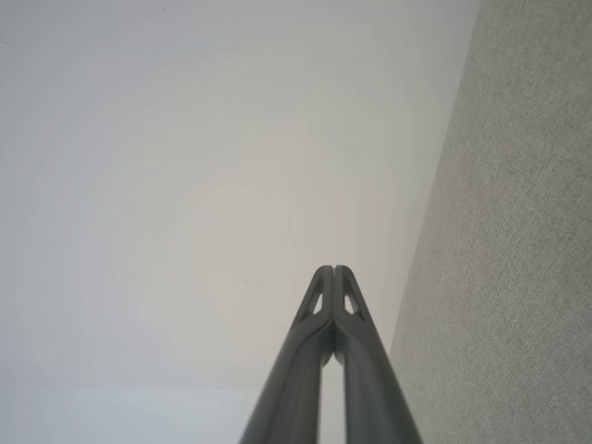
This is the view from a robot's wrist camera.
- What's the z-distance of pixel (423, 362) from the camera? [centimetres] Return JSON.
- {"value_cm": 35.0}
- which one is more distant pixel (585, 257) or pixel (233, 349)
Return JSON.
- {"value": "pixel (233, 349)"}
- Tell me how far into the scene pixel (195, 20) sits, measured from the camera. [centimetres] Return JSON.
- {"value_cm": 43.4}
